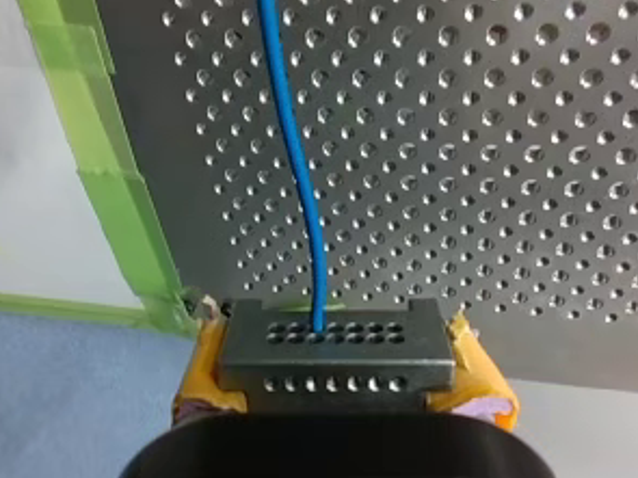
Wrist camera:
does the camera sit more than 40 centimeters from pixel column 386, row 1 No.
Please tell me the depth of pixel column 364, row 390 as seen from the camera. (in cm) 11.3 centimeters.
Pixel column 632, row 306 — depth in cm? 36.1 centimeters.
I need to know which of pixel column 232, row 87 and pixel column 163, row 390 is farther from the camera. Pixel column 163, row 390.
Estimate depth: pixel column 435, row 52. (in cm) 29.0 centimeters.
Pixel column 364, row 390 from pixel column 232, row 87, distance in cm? 24.3 centimeters.
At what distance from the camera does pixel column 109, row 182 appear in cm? 39.5 centimeters.
